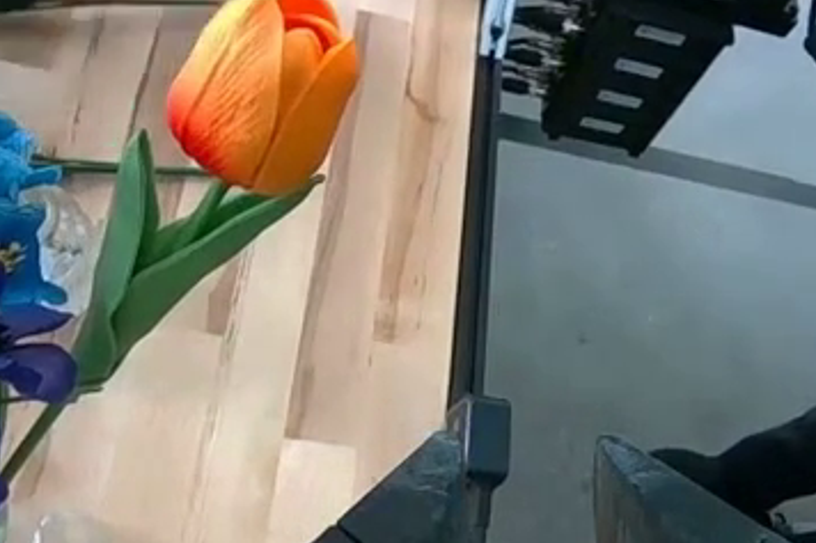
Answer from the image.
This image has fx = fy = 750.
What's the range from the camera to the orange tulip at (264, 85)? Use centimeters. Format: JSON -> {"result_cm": 14.6}
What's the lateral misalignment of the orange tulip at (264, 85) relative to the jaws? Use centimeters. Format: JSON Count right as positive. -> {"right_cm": -5.1}
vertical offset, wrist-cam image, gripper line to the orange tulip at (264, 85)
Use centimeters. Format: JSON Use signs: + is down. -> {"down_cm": -5.4}
